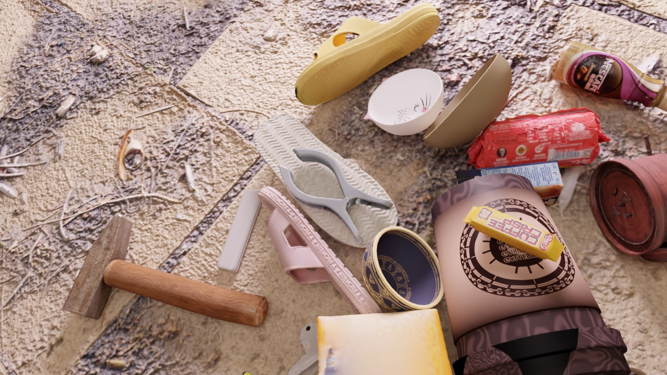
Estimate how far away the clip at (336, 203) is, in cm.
66.0
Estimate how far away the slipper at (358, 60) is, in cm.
76.4
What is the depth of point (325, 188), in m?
0.683
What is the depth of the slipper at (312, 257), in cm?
64.1
